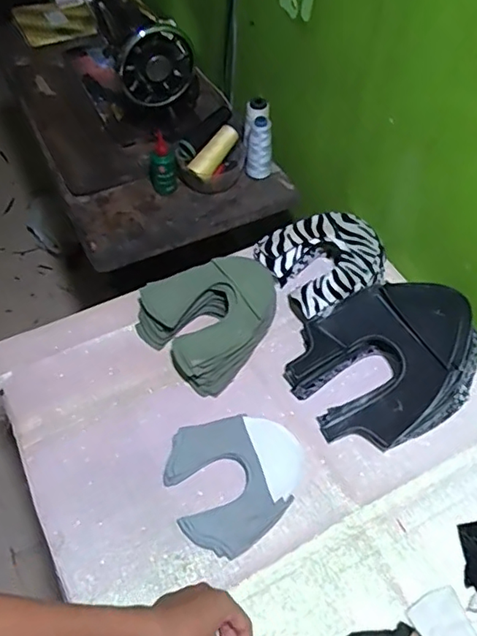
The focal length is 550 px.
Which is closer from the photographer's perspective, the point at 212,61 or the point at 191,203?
the point at 191,203

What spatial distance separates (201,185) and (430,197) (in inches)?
15.95

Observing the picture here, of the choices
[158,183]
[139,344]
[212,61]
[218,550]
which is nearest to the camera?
[218,550]

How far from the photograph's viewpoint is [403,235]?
84.9 centimetres

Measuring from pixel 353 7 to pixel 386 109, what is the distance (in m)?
0.18

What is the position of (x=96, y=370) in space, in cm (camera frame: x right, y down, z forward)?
(-19.6, 7.2, 76.2)

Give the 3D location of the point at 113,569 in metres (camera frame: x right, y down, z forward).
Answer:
(-0.137, 0.274, 0.610)

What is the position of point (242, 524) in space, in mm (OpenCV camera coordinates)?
(5, 233, 632)

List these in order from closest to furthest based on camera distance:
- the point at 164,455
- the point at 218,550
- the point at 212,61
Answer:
the point at 218,550, the point at 164,455, the point at 212,61

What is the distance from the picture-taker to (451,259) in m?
0.76

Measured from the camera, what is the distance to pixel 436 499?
26.29 inches

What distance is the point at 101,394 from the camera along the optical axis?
29.20 inches

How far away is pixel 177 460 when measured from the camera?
0.68 metres

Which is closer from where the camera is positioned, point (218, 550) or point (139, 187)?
point (218, 550)

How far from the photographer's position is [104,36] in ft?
3.85

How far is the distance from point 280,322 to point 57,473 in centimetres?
36.7

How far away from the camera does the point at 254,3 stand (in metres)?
0.99

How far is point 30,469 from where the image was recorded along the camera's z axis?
2.260 feet

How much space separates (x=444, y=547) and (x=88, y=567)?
0.40 m

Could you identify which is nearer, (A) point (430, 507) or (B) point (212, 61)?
(A) point (430, 507)

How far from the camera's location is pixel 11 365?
2.517ft

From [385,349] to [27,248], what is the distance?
1.56m

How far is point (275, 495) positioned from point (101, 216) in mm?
561
